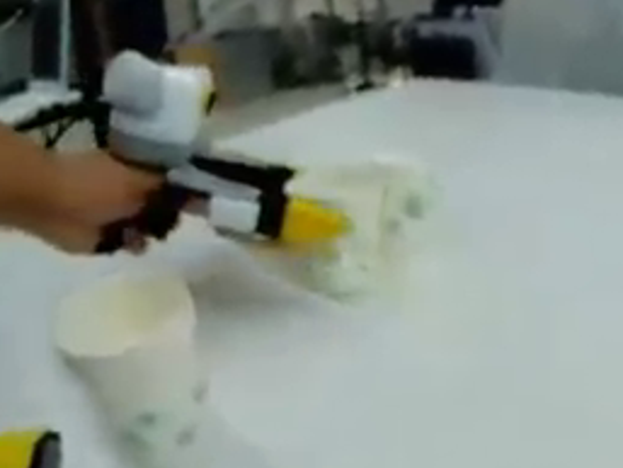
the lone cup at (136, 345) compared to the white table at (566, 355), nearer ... The lone cup.
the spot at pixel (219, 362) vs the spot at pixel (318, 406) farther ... The spot at pixel (219, 362).
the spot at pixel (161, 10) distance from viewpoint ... 5.265 m.
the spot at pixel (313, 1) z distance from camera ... 5.276 m.
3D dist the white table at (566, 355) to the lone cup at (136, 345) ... 0.254 m.
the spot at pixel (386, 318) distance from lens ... 0.364 m.
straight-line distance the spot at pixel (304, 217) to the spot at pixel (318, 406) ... 0.128 m.
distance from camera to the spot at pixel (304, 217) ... 0.351 m.
